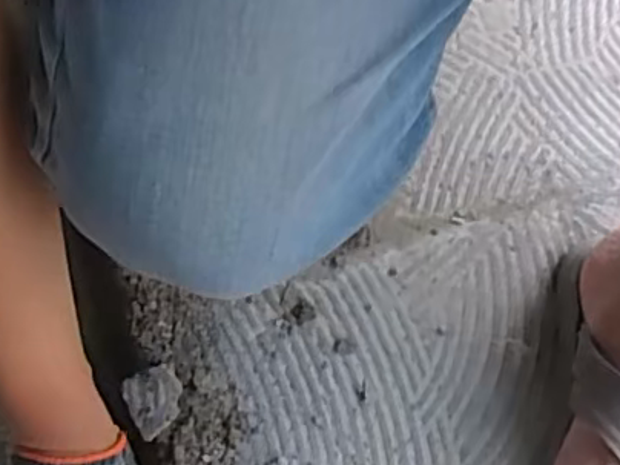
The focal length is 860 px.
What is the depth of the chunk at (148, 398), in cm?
55.7
